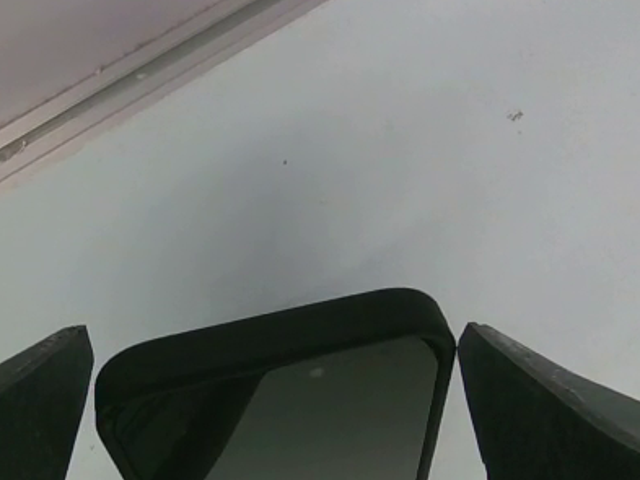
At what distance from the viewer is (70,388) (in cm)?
13.4

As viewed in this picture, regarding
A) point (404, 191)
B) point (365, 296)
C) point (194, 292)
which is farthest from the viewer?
point (404, 191)

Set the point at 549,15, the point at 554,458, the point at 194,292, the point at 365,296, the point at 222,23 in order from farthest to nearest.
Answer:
the point at 222,23 > the point at 549,15 > the point at 194,292 > the point at 365,296 > the point at 554,458

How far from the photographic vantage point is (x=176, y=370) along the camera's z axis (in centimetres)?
11.5

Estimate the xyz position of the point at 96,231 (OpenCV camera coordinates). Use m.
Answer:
(-0.108, -0.004, 0.301)

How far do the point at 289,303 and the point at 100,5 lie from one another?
0.174 meters

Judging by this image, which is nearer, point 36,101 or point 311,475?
point 311,475

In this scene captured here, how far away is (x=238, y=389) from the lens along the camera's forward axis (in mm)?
120

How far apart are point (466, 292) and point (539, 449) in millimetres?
211

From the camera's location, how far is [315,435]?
140 mm

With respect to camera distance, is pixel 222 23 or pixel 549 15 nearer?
pixel 549 15

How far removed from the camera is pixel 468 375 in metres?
0.145

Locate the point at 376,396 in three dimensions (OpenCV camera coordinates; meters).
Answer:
(0.012, 0.033, 0.135)

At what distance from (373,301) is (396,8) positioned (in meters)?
0.250

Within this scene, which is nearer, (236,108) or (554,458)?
(554,458)

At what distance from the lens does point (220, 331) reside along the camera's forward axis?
118 millimetres

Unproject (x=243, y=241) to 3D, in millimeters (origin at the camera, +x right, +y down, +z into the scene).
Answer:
(-37, 1, 305)

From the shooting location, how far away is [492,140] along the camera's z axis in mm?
329

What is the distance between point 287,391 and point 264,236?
0.185m

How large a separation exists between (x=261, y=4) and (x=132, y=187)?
0.146 meters

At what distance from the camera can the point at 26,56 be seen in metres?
0.308

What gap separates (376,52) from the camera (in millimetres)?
331
